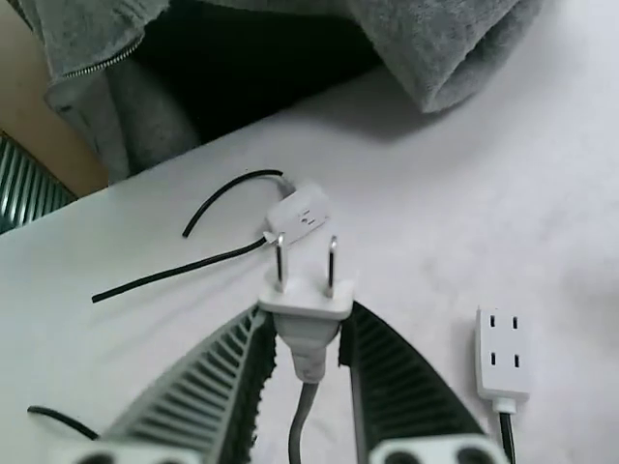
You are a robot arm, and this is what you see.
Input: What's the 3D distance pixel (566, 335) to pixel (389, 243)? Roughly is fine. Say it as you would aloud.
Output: Five inches
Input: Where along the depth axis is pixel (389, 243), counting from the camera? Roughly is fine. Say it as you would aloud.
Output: Thirteen inches
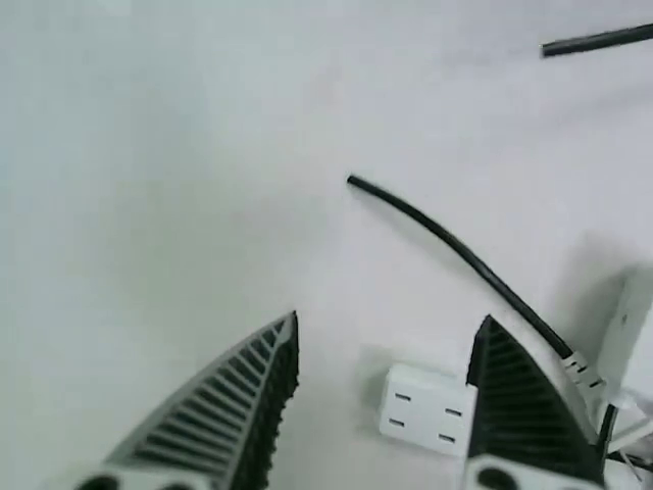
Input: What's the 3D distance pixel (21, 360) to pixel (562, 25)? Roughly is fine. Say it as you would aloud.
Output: Fourteen inches
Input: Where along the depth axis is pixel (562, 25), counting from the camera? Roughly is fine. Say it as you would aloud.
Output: Eight inches
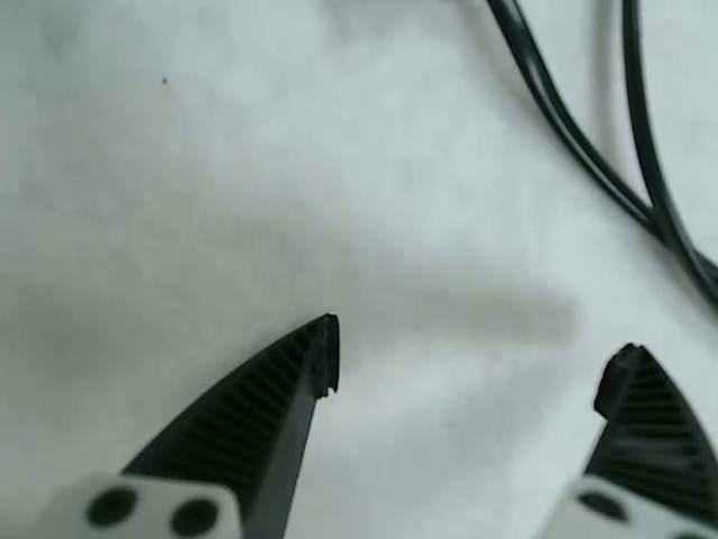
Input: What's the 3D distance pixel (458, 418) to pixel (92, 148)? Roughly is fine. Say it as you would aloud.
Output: Four inches
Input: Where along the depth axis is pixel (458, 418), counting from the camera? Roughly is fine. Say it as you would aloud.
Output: Five inches
